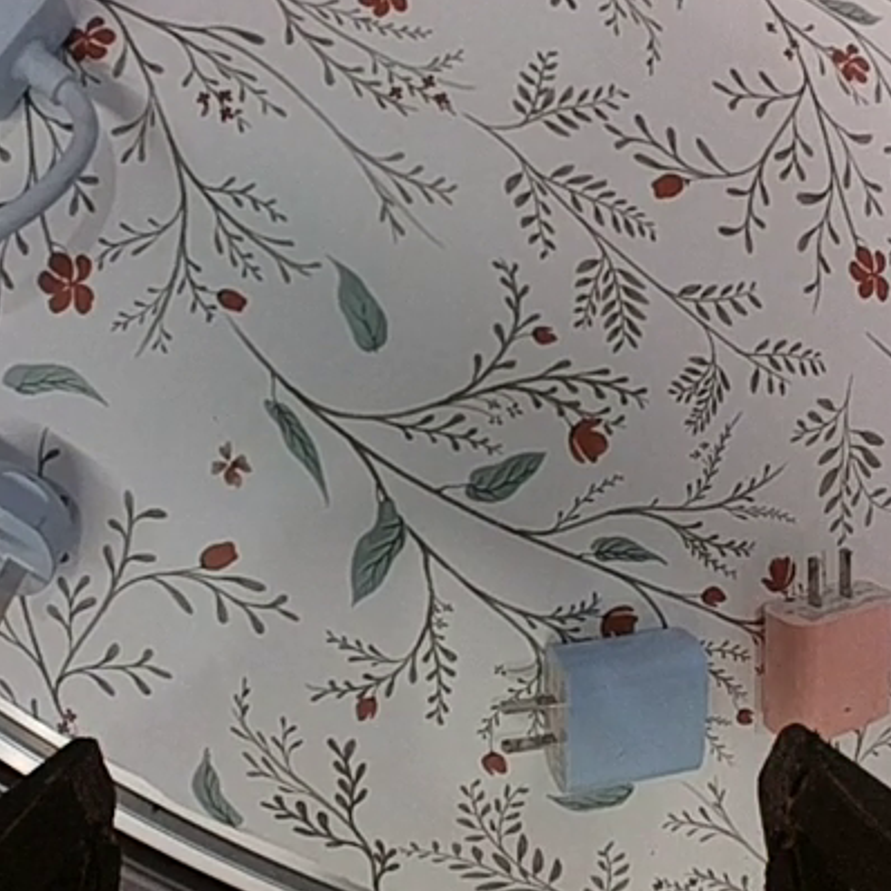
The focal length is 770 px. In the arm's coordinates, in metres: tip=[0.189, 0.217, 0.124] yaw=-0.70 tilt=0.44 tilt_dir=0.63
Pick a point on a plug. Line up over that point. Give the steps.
Plug: at (824, 643)
Going straight down, the gripper lands at: (387, 581)
Gap right in the picture ≈ 0.126 m
Gap up in the picture ≈ -0.024 m
Picture right, in the arm's axes = (cos(yaw), sin(yaw)) = (cos(-0.70), sin(-0.70)) = (0.765, -0.644)
Picture up, in the arm's axes = (-sin(yaw), cos(yaw)) = (0.644, 0.765)
Move = gap right · picture right + gap up · picture up = 0.126 · (0.765, -0.644) + (-0.024) · (0.644, 0.765) = (0.081, -0.100) m
Target = tip + move = (0.189, 0.217) + (0.081, -0.100) = (0.270, 0.117) m
Distance to move = √(0.081² + (-0.100)²) = 0.129 m
Already lined up (within 0.02 m)? 0.129 ≥ 0.02, so no
